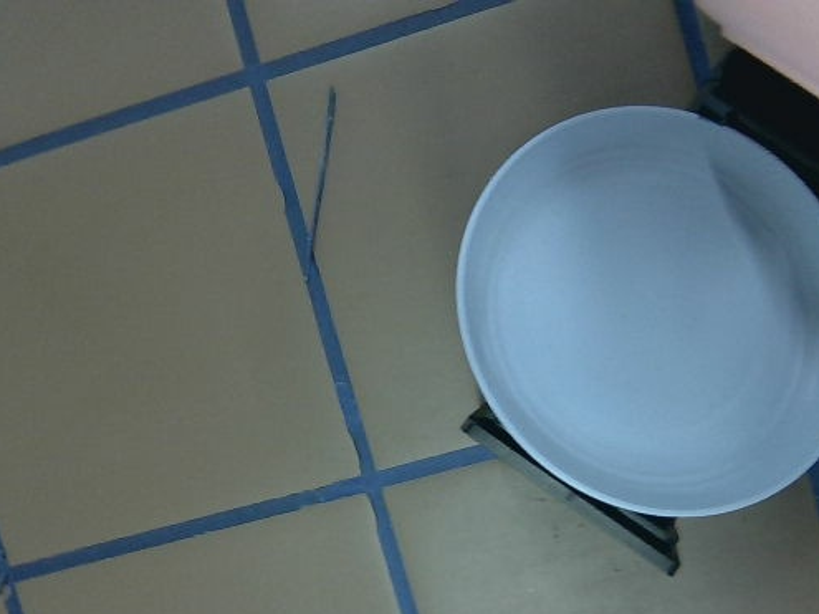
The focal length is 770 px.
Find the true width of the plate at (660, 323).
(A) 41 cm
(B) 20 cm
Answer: B
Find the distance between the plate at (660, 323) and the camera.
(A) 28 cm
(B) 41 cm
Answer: B
